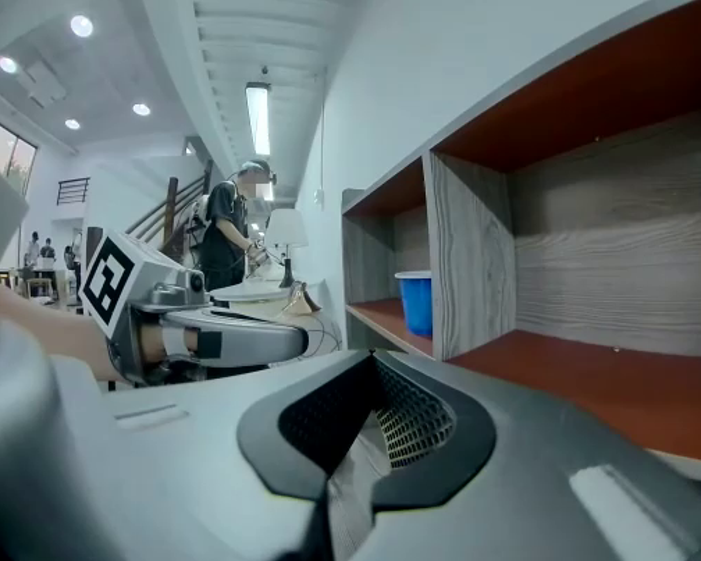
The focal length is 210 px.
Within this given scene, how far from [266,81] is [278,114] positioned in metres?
0.509

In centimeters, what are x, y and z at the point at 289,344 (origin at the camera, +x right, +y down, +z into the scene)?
(-4.2, 4.4, 14.3)

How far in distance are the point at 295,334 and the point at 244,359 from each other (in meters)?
0.038

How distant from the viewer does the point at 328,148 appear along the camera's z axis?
1188mm

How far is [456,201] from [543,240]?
0.116 m

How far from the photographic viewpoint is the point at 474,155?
0.166 meters

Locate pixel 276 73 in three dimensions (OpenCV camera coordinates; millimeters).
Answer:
(-739, -1812, 1329)

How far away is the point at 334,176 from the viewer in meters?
1.078

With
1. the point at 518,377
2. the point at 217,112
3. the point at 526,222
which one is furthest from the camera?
the point at 217,112

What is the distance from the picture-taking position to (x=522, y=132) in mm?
116

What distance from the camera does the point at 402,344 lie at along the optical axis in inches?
9.72

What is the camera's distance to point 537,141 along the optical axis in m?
0.122

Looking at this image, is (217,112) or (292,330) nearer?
(292,330)

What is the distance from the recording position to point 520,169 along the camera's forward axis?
0.180 m

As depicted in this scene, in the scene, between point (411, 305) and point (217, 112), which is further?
point (217, 112)

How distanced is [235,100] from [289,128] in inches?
29.11

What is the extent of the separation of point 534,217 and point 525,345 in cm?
14.4

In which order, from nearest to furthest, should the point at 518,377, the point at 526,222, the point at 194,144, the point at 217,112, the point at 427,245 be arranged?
the point at 518,377, the point at 526,222, the point at 427,245, the point at 217,112, the point at 194,144

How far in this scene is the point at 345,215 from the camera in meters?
0.454

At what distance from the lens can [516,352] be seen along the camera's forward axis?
0.167 metres

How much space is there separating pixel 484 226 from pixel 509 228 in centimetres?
5.1

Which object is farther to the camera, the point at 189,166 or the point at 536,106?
the point at 189,166

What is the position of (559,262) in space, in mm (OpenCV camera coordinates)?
(220, -12, 159)
